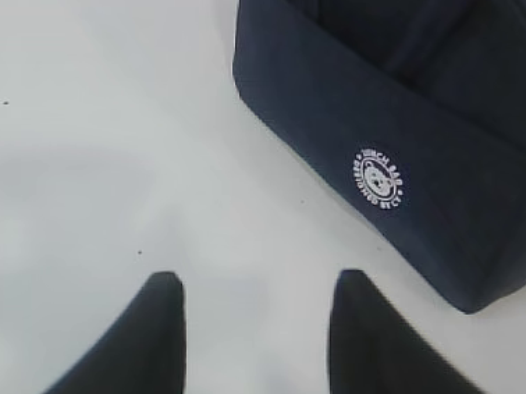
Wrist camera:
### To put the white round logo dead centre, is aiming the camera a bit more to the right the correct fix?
yes

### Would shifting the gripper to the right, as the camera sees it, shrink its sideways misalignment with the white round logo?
yes

